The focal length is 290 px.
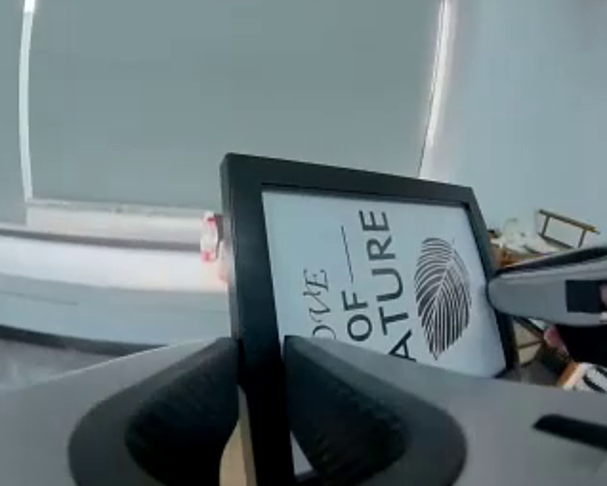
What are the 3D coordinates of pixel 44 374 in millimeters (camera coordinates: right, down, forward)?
(-1147, 663, 1001)

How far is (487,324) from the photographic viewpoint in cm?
17.6

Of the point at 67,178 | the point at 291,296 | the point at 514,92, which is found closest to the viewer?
the point at 291,296

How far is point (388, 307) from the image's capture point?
151mm

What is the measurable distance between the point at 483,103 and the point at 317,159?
2.974 ft

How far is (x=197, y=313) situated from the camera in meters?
1.248

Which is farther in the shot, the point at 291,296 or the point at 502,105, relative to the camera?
the point at 502,105

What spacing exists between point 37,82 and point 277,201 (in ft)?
4.835

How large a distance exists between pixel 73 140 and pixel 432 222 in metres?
1.415

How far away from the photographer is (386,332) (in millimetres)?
147

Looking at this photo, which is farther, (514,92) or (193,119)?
(514,92)

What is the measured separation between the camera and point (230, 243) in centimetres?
12.5

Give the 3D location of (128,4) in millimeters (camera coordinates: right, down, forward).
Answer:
(-702, -972, 813)

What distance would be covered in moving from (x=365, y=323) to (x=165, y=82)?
126.6 centimetres

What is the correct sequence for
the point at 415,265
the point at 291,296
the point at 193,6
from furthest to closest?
the point at 193,6 → the point at 415,265 → the point at 291,296

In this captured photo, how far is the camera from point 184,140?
1.135m

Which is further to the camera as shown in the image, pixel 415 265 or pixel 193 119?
pixel 193 119

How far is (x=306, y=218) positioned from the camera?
0.141 m

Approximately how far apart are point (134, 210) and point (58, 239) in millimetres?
542

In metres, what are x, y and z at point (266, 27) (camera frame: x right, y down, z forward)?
(-0.138, -0.919, 1.026)

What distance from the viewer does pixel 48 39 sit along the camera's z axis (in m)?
0.758

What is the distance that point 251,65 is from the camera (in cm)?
108.0

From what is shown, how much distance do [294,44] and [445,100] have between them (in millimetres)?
854
